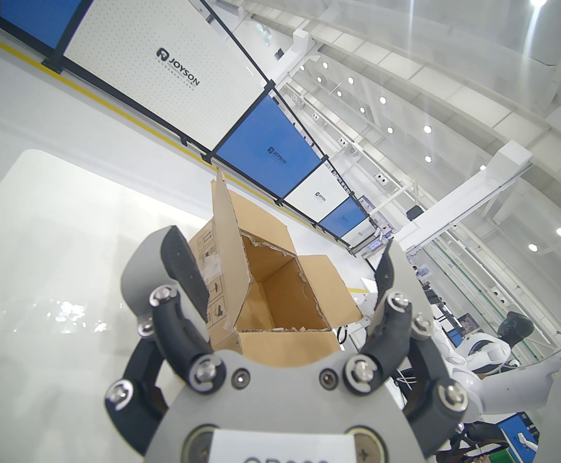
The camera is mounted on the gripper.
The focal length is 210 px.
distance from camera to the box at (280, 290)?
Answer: 63.0 cm
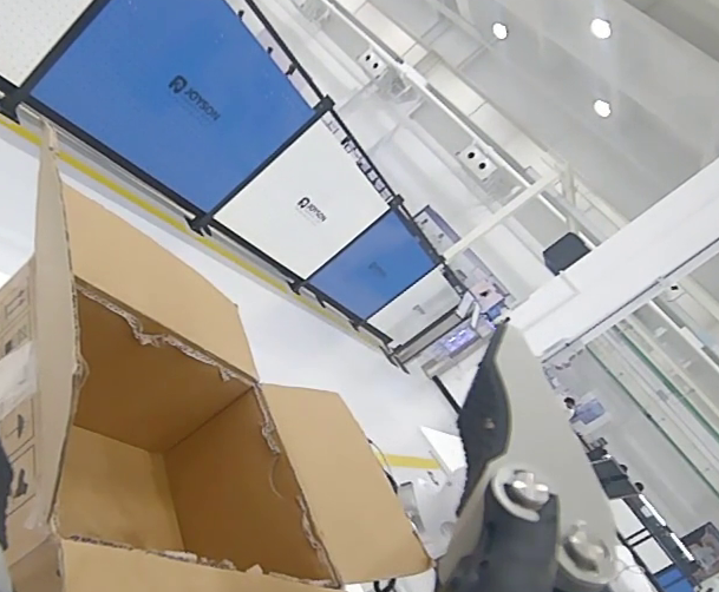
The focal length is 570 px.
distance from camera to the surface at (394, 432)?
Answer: 462.6 cm
